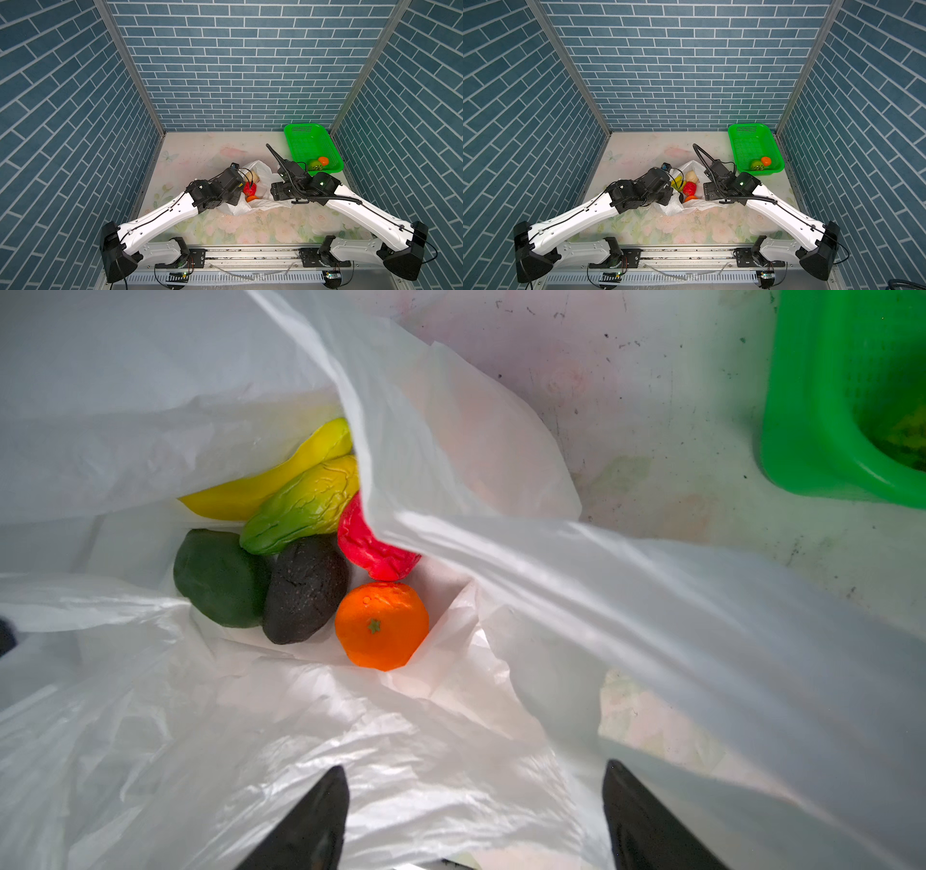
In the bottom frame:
| jaw tips to the avocado at (305, 588) forward along the tool axis (mm) | 183 |
| the avocado at (305, 588) L-R distance from jaws (mm) | left 135 |
| the orange at (382, 624) forward distance from tips along the gripper's axis (mm) | 162 |
| fingertip-to-orange at (382, 624) lateral offset (mm) | left 69 |
